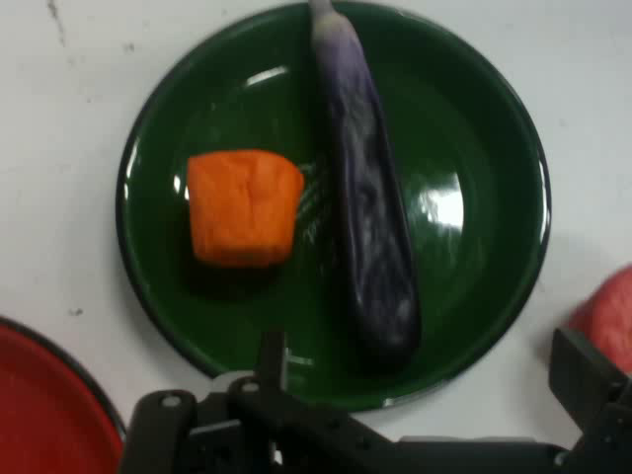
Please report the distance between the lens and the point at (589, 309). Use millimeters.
approximately 269 mm
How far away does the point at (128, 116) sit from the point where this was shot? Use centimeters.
approximately 35.3 cm
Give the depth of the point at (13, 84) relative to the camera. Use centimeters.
approximately 35.9 cm
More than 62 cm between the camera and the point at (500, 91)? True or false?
false
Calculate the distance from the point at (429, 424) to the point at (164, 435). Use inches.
approximately 8.9 in
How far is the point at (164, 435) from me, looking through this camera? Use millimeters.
approximately 107 mm
